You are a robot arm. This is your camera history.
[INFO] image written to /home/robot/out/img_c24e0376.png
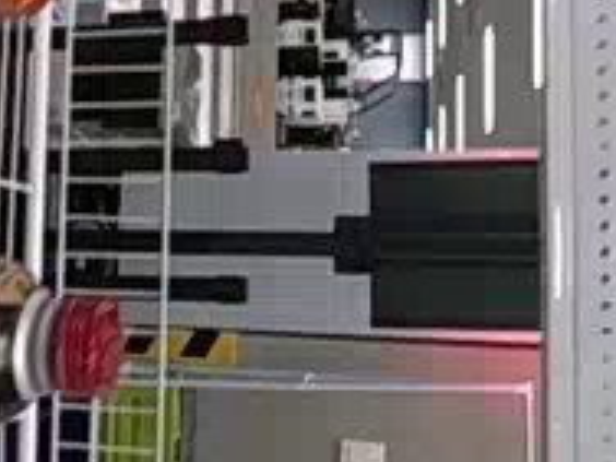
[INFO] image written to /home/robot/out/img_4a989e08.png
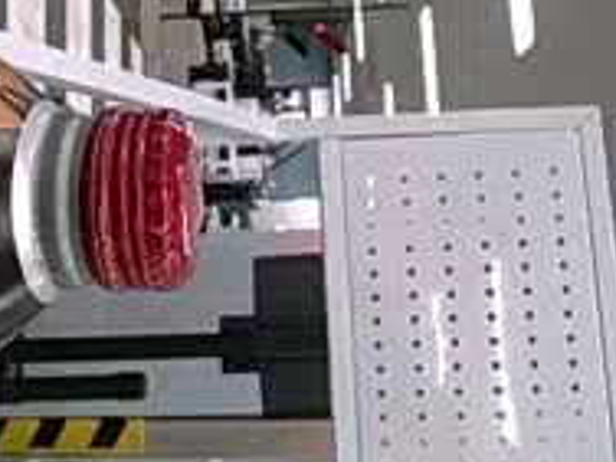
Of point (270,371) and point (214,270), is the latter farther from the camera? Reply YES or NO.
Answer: YES
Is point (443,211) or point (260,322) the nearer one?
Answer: point (443,211)
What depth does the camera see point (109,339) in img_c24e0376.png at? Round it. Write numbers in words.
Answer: twenty-six centimetres
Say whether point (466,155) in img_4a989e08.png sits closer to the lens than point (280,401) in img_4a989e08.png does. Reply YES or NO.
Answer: YES
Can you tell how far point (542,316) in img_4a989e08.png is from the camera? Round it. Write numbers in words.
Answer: fifty centimetres
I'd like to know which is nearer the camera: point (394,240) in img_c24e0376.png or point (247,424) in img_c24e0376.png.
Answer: point (394,240) in img_c24e0376.png
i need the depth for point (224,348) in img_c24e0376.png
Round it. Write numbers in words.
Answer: two hundred ten centimetres
